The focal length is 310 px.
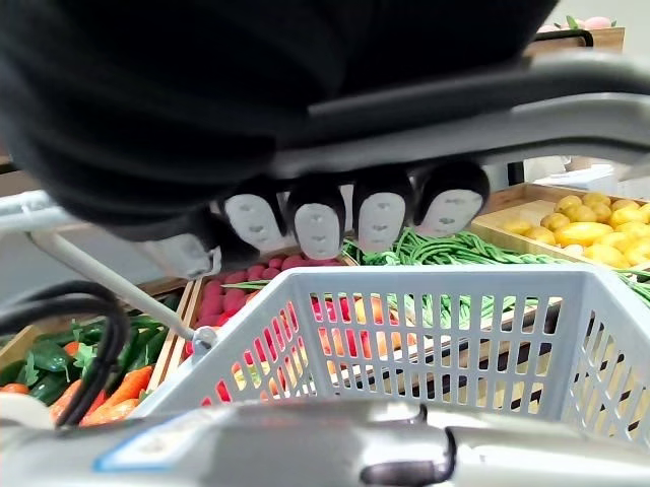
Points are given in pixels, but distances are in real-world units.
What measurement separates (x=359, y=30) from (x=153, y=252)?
0.072m

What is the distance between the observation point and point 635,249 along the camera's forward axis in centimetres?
60.7

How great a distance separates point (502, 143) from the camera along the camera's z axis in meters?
0.065

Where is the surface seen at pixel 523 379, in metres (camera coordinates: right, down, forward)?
(0.174, 0.108, 0.263)

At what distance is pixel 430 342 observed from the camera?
318 mm

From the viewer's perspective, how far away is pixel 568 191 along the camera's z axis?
0.862 m

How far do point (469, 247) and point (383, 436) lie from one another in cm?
76.1

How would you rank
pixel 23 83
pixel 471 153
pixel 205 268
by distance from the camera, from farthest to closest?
1. pixel 205 268
2. pixel 471 153
3. pixel 23 83

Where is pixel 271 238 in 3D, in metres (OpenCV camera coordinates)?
(-0.014, -0.004, 0.090)

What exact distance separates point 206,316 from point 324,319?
1.195ft

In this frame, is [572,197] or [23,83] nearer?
[23,83]

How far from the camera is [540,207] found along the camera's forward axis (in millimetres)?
874

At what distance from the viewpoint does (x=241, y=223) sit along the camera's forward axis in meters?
0.083

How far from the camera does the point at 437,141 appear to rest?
0.065m

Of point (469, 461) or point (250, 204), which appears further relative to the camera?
point (250, 204)

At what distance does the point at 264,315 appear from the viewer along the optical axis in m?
0.265

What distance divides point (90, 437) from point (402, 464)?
0.206ft

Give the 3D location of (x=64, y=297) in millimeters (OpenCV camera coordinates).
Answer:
(-102, 18, 123)

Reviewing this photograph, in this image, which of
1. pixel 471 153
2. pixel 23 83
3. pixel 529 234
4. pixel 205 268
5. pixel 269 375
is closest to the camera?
pixel 23 83

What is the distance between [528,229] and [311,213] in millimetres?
831

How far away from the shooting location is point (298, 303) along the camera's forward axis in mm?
309

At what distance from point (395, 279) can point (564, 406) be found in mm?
165

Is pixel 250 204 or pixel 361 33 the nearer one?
pixel 361 33
